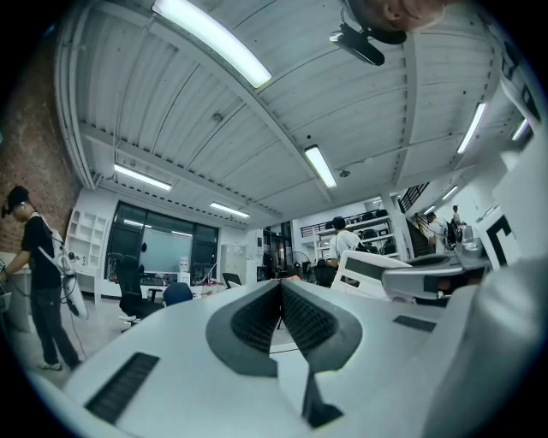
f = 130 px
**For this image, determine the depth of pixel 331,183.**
It's roughly 234.6 cm from the lens.

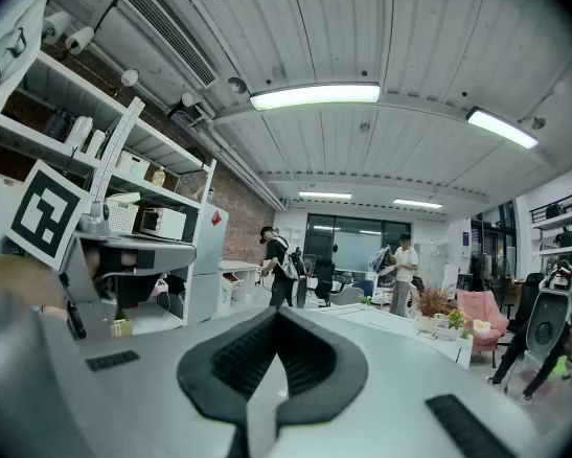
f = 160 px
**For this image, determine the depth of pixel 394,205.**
It's roughly 409.6 cm from the lens.

